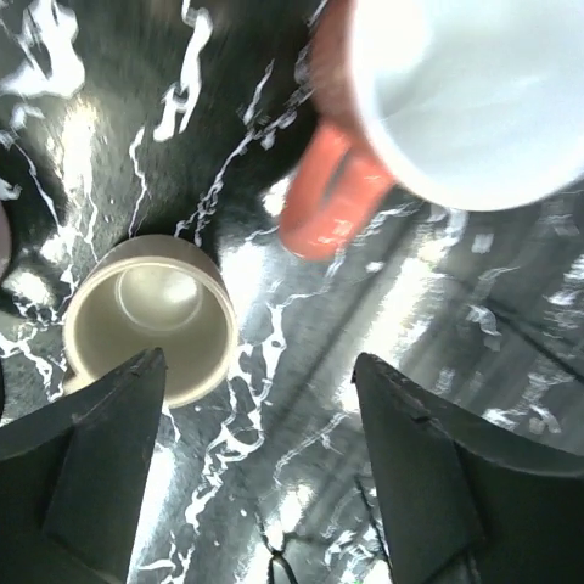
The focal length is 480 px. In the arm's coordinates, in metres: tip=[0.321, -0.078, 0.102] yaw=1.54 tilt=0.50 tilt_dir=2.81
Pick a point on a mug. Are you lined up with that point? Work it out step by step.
Mug: pixel (153, 292)
Going straight down, the gripper lands at: (234, 265)
Offset right in the image ≈ -0.040 m
Offset up in the image ≈ -0.012 m
Image right, in the arm's axes = (cos(yaw), sin(yaw)) = (cos(1.54), sin(1.54)) = (0.031, 1.000)
Image up, in the arm's axes = (-sin(yaw), cos(yaw)) = (-1.000, 0.031)
Move = offset right * image right + offset up * image up = -0.040 * (0.031, 1.000) + (-0.012) * (-1.000, 0.031) = (0.011, -0.040) m
Goal = tip + move = (0.321, -0.078) + (0.011, -0.040) = (0.332, -0.118) m
Length of the move = sqrt(0.011^2 + (-0.040)^2) = 0.041 m
Lined up (within 0.02 m)? 0.041 >= 0.02, so no
